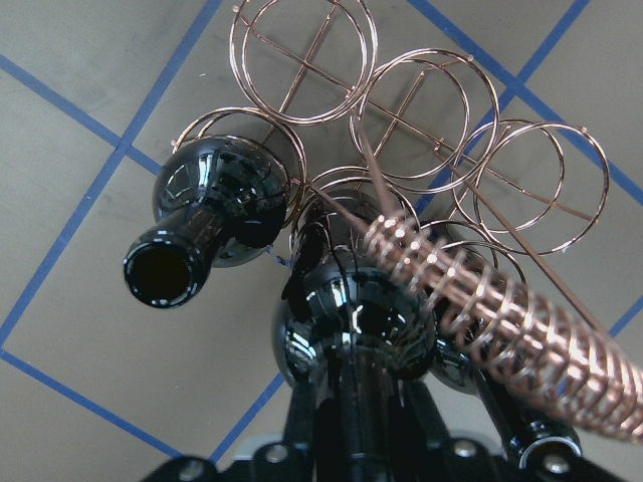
The distance from the camera to pixel column 531, row 417 is 19.0 centimetres.
The estimated distance from pixel column 314, row 97 to pixel column 617, row 141 is 26.4 centimetres.
As the crow flies, pixel column 510, row 33 to pixel column 339, row 450 is 37.1 centimetres.
The direct distance between pixel column 552, row 84 and pixel column 531, row 417 works out to 30.1 centimetres.
Relative to the camera, pixel column 510, row 33 sits at a depth of 37.6 centimetres.
The camera is separated from pixel column 552, row 84 by 38.8 centimetres.
The estimated depth of pixel column 118, row 248 from the camera is 42.0 centimetres.
Pixel column 617, row 141 appears at a camera distance of 40.1 centimetres.
